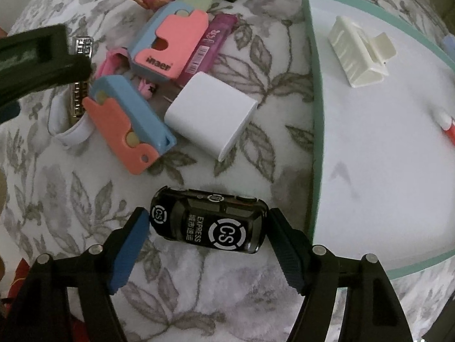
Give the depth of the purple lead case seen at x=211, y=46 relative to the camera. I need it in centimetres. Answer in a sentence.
Seen from the camera, the purple lead case seen at x=211, y=46 lies at a depth of 13 centimetres.

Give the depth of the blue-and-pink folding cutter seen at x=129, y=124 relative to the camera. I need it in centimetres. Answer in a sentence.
Seen from the camera, the blue-and-pink folding cutter seen at x=129, y=124 lies at a depth of 11 centimetres.

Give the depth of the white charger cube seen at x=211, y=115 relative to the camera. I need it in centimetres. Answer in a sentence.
Seen from the camera, the white charger cube seen at x=211, y=115 lies at a depth of 11 centimetres.

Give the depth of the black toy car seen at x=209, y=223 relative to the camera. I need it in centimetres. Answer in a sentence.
Seen from the camera, the black toy car seen at x=209, y=223 lies at a depth of 10 centimetres.

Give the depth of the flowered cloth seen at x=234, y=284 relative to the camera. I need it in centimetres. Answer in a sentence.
Seen from the camera, the flowered cloth seen at x=234, y=284 lies at a depth of 11 centimetres.

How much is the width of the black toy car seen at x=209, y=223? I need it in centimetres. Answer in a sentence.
The real-world width of the black toy car seen at x=209, y=223 is close to 3 centimetres.

